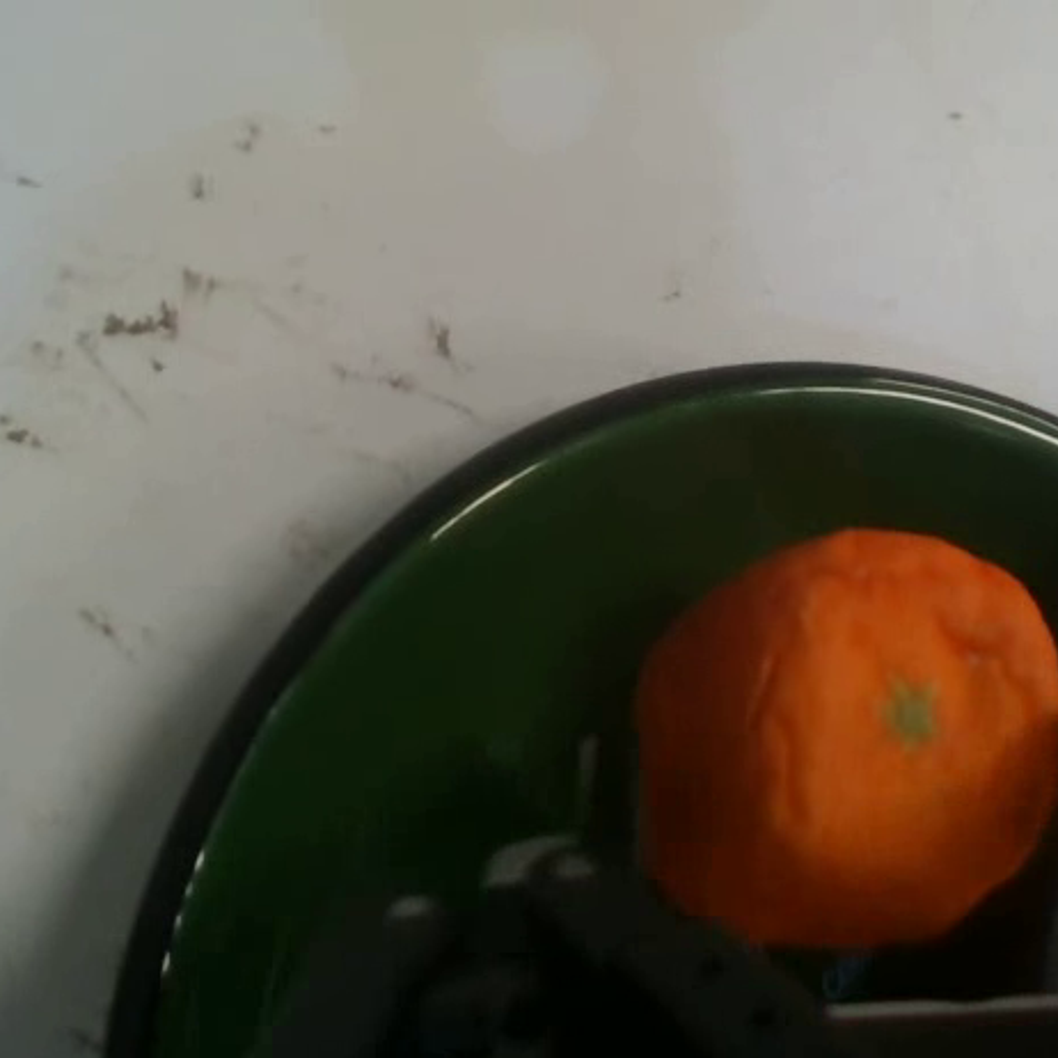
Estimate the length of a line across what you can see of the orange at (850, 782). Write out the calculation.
True size ≈ 6.2 cm
Edge pixels: (850, 530), (850, 949)
Apparent size = 949 − 530 = 419 px
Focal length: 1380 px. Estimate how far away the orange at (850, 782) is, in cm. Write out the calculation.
Distance from the camera = focal length × true size ÷ apparent size = 1380 × 6.2 ÷ 419 = 20.4 cm
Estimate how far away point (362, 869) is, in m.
0.203
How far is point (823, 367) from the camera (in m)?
0.229
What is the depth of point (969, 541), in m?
0.249
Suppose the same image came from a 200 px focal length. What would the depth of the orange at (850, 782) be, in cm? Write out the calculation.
Distance from the camera = focal length × true size ÷ apparent size = 200 × 6.2 ÷ 419 = 3.0 cm
